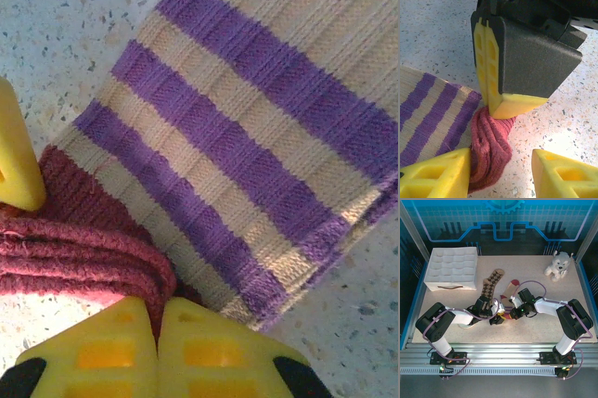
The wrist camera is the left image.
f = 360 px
How far apart are the jaw tips and the striped sock located at <254, 114>? In centimeters, please. No need to be exact. Answer: 6 cm
